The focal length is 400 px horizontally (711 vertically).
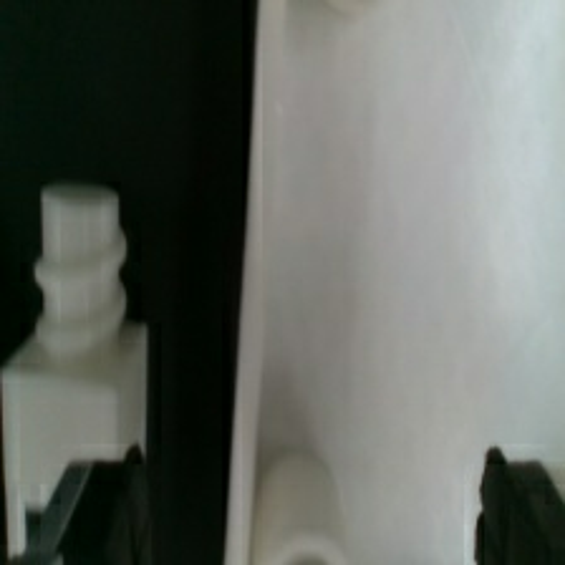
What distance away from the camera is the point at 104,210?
116 mm

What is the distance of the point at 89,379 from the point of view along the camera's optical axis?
0.114 meters

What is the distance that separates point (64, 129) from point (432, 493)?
14.6cm

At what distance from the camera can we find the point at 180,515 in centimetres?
14.5

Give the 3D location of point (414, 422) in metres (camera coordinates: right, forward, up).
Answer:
(0.047, 0.146, -0.030)

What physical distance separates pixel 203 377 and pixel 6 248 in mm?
67

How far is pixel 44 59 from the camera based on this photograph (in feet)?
0.404

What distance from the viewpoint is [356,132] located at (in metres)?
0.131

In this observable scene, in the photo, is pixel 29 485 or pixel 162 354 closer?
pixel 29 485

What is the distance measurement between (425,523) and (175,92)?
0.409ft

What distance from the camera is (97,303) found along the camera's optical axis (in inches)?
4.58

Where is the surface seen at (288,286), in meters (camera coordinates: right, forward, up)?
(0.001, 0.136, -0.002)

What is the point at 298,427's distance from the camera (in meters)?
0.143

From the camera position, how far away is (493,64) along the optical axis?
0.429 feet

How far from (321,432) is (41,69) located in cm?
11.3

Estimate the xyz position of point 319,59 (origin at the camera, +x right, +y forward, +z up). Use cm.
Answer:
(1.0, 12.7, 3.9)

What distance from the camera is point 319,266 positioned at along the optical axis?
136 mm

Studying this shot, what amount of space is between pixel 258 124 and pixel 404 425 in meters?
0.080

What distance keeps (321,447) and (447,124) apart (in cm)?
7.6

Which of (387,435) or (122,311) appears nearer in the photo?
(122,311)

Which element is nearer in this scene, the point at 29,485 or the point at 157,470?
the point at 29,485
